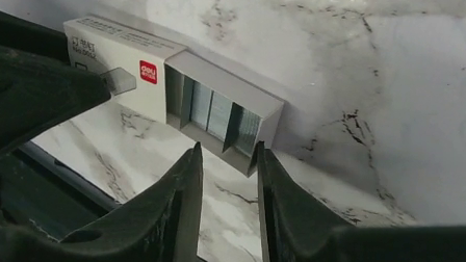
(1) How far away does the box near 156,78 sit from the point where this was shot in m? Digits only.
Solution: 0.155
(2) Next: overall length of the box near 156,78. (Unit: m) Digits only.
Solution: 0.100
